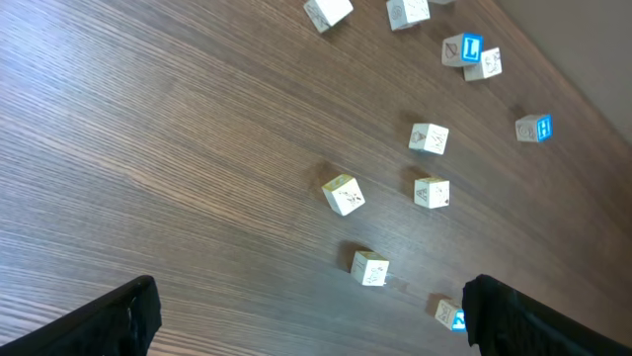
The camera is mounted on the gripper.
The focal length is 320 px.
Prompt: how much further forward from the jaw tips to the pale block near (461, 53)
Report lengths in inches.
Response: I'd say 12.5 in.

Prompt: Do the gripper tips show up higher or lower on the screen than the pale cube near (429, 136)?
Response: In the image, the gripper tips appear lower than the pale cube near (429, 136).

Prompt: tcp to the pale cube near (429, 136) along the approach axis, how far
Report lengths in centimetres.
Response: Roughly 27.5 cm ahead of the tips.

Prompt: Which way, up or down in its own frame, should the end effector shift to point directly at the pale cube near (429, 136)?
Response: Shift down.

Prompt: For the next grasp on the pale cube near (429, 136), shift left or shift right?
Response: My answer: right.

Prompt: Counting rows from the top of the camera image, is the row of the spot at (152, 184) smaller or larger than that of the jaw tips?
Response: The row number is smaller for the spot at (152, 184).

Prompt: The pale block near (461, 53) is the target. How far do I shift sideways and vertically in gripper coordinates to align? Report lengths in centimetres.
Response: Go 16.4 cm right and 4.0 cm up.

